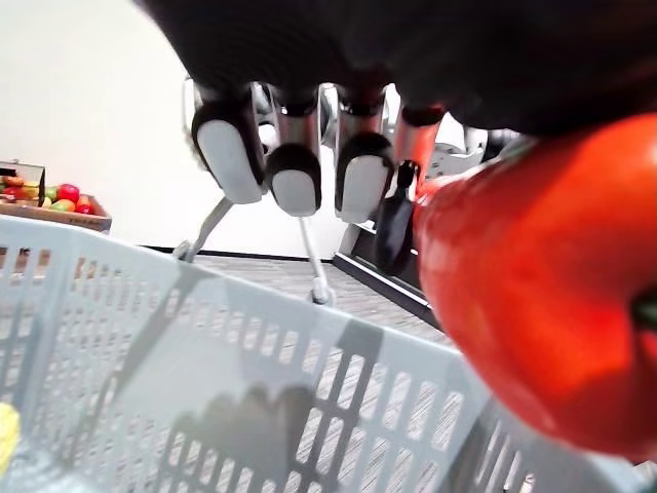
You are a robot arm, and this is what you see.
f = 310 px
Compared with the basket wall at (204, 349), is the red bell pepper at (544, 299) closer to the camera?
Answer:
Yep.
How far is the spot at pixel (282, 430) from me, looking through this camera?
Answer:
It's roughly 20.1 cm from the lens.
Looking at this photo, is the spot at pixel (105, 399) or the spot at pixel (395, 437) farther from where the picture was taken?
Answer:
The spot at pixel (105, 399) sits farther back.
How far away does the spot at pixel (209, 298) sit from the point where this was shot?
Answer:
Looks like 22.6 cm.
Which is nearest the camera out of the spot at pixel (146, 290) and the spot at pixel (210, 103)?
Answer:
The closer one is the spot at pixel (210, 103).
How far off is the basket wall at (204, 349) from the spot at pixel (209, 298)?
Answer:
It comes to 3.6 cm.
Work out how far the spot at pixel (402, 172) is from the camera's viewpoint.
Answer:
About 12.0 cm.
